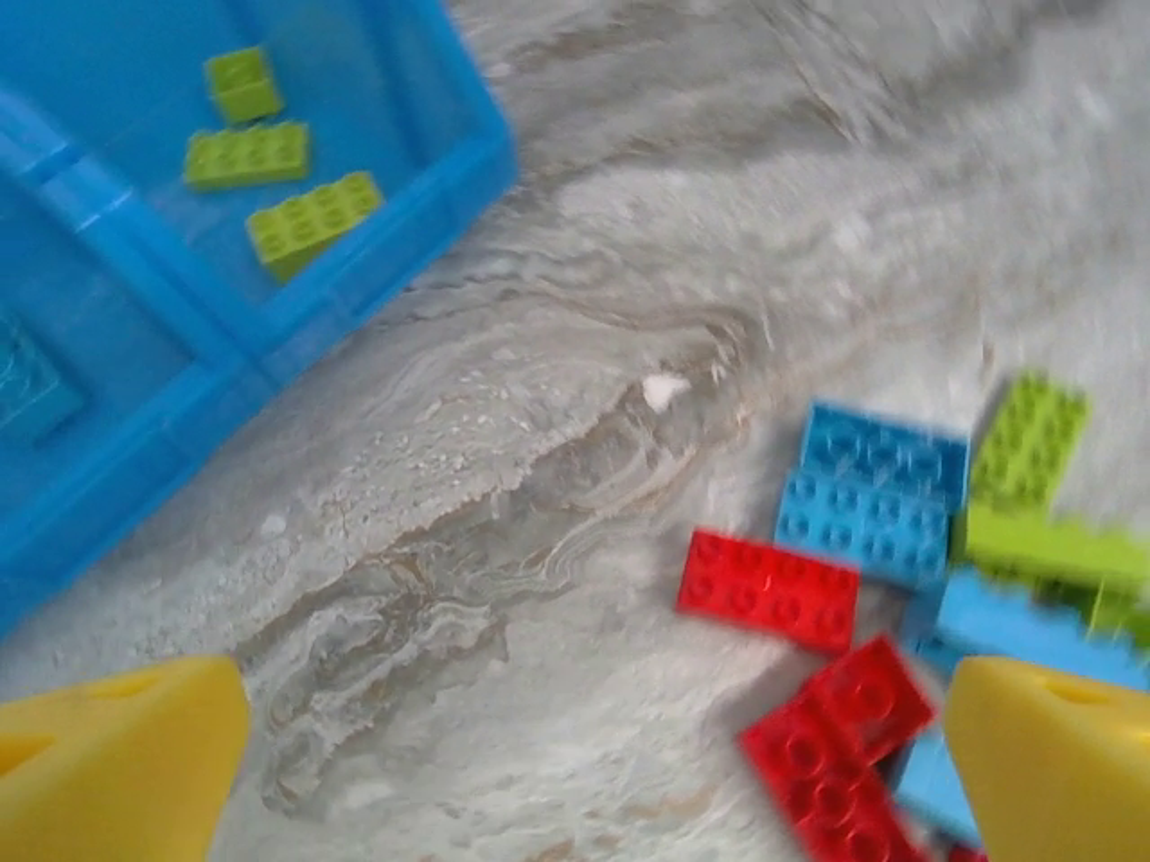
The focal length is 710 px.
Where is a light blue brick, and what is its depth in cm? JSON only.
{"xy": [908, 458], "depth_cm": 28.1}
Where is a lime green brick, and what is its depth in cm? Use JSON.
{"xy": [290, 232], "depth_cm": 34.1}
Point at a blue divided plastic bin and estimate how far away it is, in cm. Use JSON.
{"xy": [137, 286], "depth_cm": 24.4}
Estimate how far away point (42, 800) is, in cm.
6.1
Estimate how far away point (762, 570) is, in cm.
26.5
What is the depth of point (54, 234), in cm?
37.1
